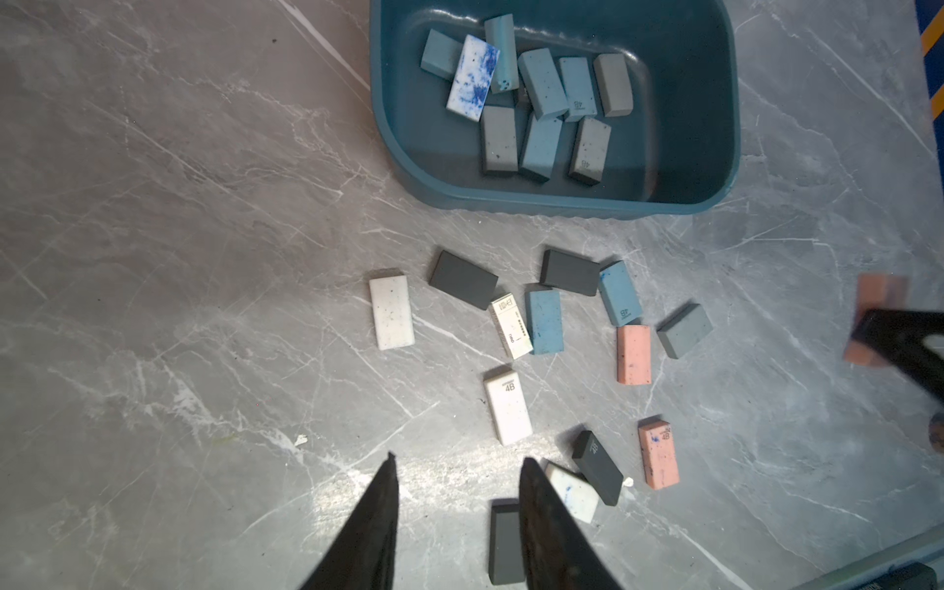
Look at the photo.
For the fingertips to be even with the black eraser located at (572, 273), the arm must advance 168 millimetres.
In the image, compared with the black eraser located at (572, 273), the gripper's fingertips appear lower.
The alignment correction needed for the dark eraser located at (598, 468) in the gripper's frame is 100 millimetres to the right and 131 millimetres down.
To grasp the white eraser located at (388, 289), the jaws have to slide left.
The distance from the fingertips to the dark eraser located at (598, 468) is 193 millimetres.
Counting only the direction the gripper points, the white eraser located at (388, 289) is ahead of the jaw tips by 133 millimetres.
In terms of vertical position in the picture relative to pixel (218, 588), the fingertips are further up.
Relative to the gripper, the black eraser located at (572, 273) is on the right.
